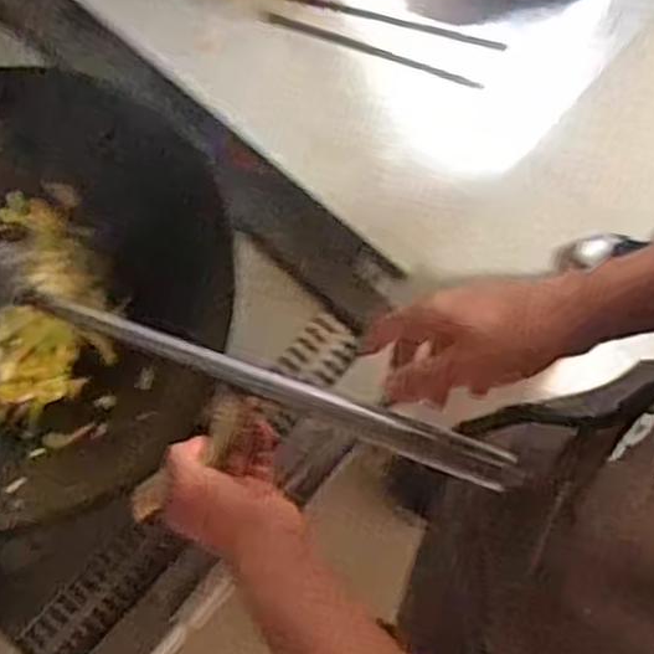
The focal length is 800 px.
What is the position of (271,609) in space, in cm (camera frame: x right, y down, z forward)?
(-4.1, 18.9, 52.5)

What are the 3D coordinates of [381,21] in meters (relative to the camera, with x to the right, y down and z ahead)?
(0.046, -0.303, 0.836)

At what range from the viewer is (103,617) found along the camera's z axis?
768 mm

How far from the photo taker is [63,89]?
2.318ft

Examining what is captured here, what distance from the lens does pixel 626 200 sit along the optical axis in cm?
216.9

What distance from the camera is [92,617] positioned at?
0.77 metres

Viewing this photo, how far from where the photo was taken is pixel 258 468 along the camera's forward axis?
639 mm

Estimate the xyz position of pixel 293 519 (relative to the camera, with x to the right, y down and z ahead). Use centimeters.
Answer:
(-2.8, 13.9, 57.1)

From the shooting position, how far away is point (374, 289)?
0.83 metres

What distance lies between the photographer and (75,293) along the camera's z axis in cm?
78.3

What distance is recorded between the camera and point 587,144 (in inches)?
82.26

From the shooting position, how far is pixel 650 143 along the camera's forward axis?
6.929 feet
